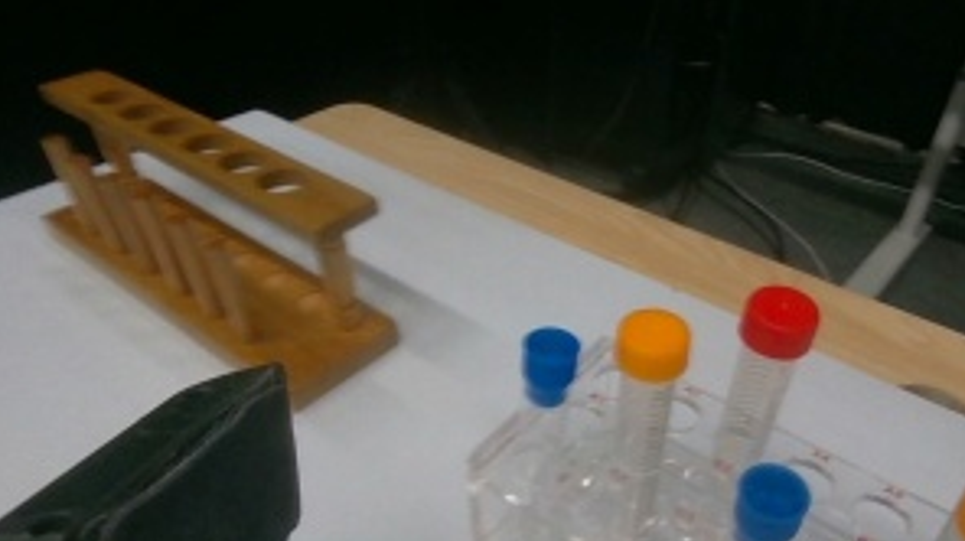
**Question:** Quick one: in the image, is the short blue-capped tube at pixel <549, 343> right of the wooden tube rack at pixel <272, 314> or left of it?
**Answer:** right

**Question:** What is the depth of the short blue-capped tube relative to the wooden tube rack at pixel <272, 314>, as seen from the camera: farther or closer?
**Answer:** closer

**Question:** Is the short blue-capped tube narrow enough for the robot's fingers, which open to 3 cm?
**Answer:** yes

